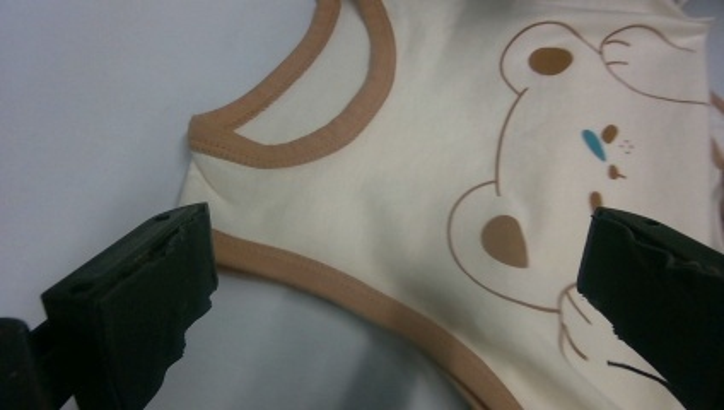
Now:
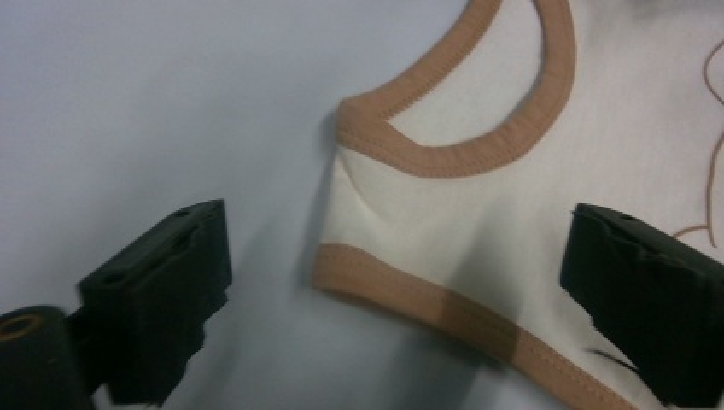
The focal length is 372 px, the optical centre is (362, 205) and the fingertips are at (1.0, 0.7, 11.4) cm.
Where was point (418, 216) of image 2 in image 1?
[260, 198]
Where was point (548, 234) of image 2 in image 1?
[369, 202]
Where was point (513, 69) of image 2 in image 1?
[344, 78]
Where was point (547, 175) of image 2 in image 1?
[368, 156]
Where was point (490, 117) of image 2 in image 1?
[324, 116]
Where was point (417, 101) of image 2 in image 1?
[263, 111]
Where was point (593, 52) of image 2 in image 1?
[410, 58]
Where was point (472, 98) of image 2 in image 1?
[308, 104]
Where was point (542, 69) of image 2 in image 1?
[368, 75]
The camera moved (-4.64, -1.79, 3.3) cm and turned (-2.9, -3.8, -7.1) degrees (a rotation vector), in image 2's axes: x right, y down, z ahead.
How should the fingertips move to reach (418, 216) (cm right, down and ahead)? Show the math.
Same point in image 1: (260, 198)
Lens distortion: small
With the camera's turn undone = (260, 198) rotated by (2.9, 3.8, 7.1) degrees = (289, 169)
Shift in x = 289 − 418 = -129 px
Pixels from centre = 289 − 362 = -73 px
Depth = (focal length × move right − pixels from centre × move ahead) / shift = (372 × (-4.64) − (-73) × 3.3) / (-129) = (-1726.08 − (-240.9)) / (-129) = -1485.18 / (-129) = 11.5 cm
Right of the camera = (x − centre x) × depth / focal length = (418 − 362) × 11.5 / 372 = 1.7 cm
Down from the camera = (y − centre y) × depth / focal length = (216 − 205) × 11.5 / 372 = 0.3 cm
Offset = (right, down, depth) − fingertips = (1.7, 0.3, 11.5) − (1.0, 0.7, 11.4) = (0.7, -0.4, 0.1) cm
If I closed now, would that point be between the fingertips? yes
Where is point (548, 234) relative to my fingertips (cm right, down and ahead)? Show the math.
Same point in image 1: (369, 202)
Lens distortion: small
With the camera's turn undone = (369, 202) rotated by (2.9, 3.8, 7.1) degrees = (395, 186)
Shift in x = 395 − 548 = -153 px
Pixels from centre = 395 − 362 = 33 px
Depth = (focal length × move right − pixels from centre × move ahead) / shift = (372 × (-4.64) − 33 × 3.3) / (-153) = (-1726.08 − 108.9) / (-153) = -1834.98 / (-153) = 12.0 cm
Right of the camera = (x − centre x) × depth / focal length = (548 − 362) × 12.0 / 372 = 6.0 cm
Down from the camera = (y − centre y) × depth / focal length = (234 − 205) × 12.0 / 372 = 0.9 cm
Offset = (right, down, depth) − fingertips = (6.0, 0.9, 12.0) − (1.0, 0.7, 11.4) = (5.0, 0.2, 0.6) cm
If I closed now, would that point be between the fingertips? no
